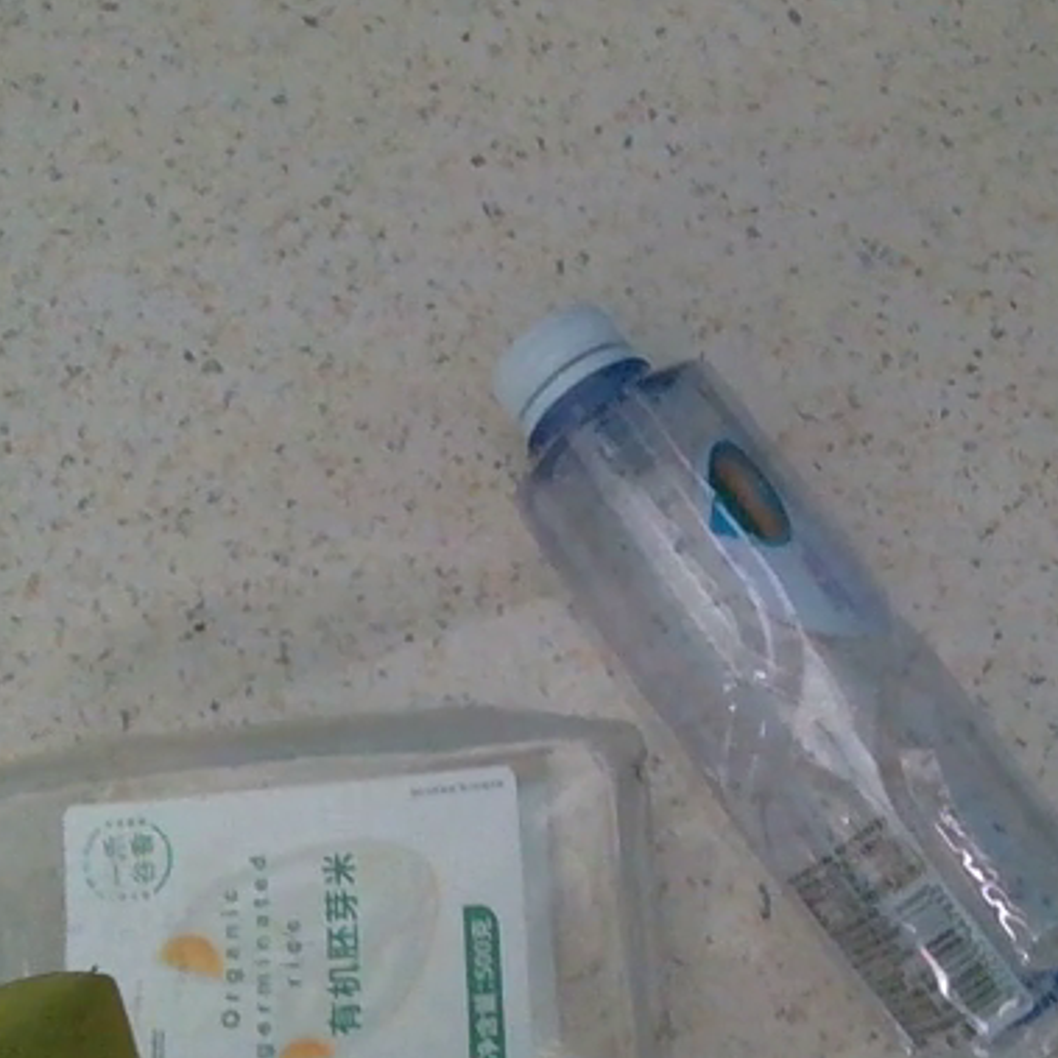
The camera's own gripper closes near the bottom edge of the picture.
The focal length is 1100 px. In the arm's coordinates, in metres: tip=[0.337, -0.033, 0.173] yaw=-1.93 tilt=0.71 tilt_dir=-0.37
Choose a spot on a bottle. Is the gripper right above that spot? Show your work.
Bottle: at (866, 783)
Where the gripper would land: (659, 957)
Gap right in the picture ≈ 0.039 m
Gap up in the picture ≈ 0.032 m
Picture right, in the arm's axes = (cos(yaw), sin(yaw)) = (cos(-1.93), sin(-1.93)) = (-0.352, -0.936)
Picture up, in the arm's axes = (-sin(yaw), cos(yaw)) = (0.936, -0.352)
Move = gap right × picture right + gap up × picture up = 0.039 × (-0.352, -0.936) + 0.032 × (0.936, -0.352) = (0.016, -0.048) m
New position = tip + move = (0.337, -0.033) + (0.016, -0.048) = (0.353, -0.081) m
Length of the move = √(0.016² + (-0.048)²) = 0.051 m
Lined up (within 0.02 m)? 0.051 ≥ 0.02, so no
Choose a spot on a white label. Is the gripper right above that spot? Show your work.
White label: at (316, 944)
Where the gripper would land: (659, 957)
Gap right in the picture ≈ -0.064 m
Gap up in the picture ≈ 0.003 m
Picture right, in the arm's axes = (cos(yaw), sin(yaw)) = (cos(-1.93), sin(-1.93)) = (-0.352, -0.936)
Picture up, in the arm's axes = (-sin(yaw), cos(yaw)) = (0.936, -0.352)
Move = gap right × picture right + gap up × picture up = -0.064 × (-0.352, -0.936) + 0.003 × (0.936, -0.352) = (0.025, 0.059) m
New position = tip + move = (0.337, -0.033) + (0.025, 0.059) = (0.362, 0.026) m
Length of the move = √(0.025² + 0.059²) = 0.064 m
Lined up (within 0.02 m)? 0.064 ≥ 0.02, so no
